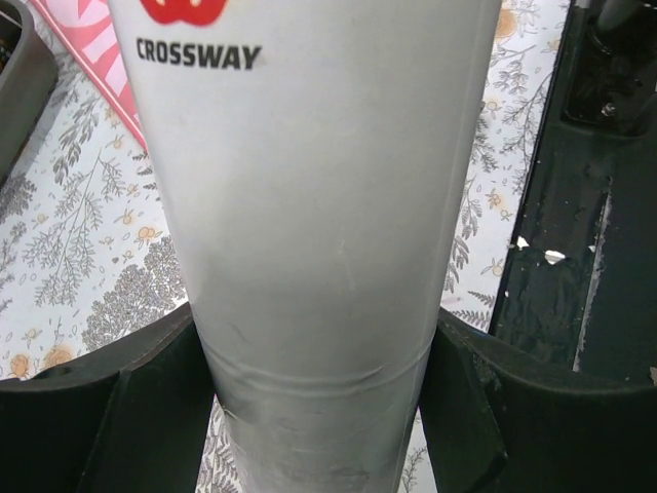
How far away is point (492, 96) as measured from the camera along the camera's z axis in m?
0.382

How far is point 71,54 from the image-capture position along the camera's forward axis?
0.447 m

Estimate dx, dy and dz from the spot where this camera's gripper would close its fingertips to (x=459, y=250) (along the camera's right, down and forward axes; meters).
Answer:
(0.121, -0.018, 0.197)

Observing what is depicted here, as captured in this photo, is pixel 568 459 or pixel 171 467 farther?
pixel 171 467

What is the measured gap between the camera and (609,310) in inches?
12.51

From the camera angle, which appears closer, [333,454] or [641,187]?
[333,454]

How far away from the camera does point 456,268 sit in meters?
0.342

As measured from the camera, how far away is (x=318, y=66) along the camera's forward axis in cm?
4.9

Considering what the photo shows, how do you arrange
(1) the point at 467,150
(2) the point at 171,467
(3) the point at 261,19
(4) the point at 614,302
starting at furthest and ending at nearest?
(4) the point at 614,302 > (2) the point at 171,467 > (1) the point at 467,150 > (3) the point at 261,19

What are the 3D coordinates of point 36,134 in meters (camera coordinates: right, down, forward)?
(-0.312, -0.128, 0.438)

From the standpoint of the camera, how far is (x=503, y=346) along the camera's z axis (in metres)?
0.094

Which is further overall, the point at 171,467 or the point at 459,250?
the point at 459,250

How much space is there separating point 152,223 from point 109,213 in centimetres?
4.9

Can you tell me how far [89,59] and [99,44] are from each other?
0.062 ft

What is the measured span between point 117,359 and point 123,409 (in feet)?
0.042

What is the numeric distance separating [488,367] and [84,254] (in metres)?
0.407

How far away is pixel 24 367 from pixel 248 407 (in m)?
0.380

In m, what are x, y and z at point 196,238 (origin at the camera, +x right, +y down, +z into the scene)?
(-0.022, -0.002, 0.071)

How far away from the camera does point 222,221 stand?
65 millimetres

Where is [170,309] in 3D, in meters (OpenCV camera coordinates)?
(-0.135, 0.054, 0.364)

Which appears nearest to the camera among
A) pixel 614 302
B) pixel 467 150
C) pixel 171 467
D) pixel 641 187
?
pixel 467 150

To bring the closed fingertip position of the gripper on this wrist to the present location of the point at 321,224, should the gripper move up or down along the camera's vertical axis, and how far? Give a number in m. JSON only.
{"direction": "up", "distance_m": 0.022}

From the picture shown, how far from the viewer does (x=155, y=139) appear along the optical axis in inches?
2.55

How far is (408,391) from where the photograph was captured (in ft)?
0.328

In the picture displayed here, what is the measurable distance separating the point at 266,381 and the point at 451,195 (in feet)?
0.176

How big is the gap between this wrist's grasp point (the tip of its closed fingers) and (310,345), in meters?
0.072

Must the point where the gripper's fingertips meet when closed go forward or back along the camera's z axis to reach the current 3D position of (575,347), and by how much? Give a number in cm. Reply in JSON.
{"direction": "forward", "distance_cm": 16.5}
